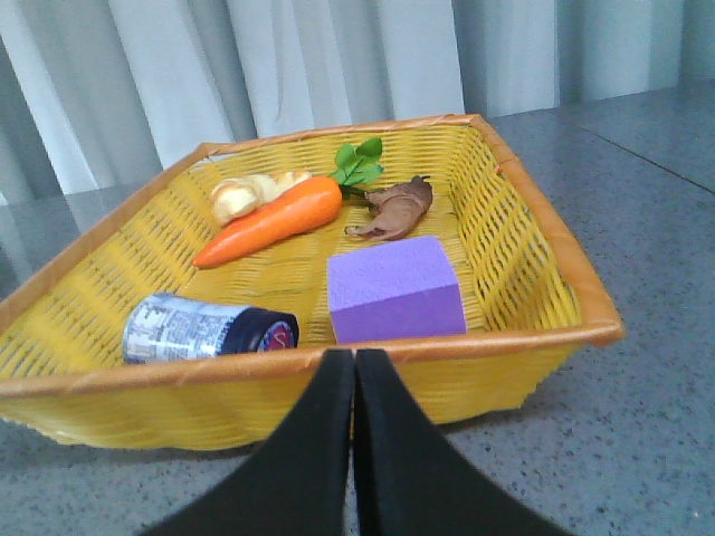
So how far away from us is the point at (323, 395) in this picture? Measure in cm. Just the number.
9.1

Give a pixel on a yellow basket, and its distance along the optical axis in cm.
(535, 262), 28.5 cm

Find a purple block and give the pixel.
(393, 288)

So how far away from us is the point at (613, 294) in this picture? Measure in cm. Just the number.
34.3

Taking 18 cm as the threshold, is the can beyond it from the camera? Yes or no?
Yes

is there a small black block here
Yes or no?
No

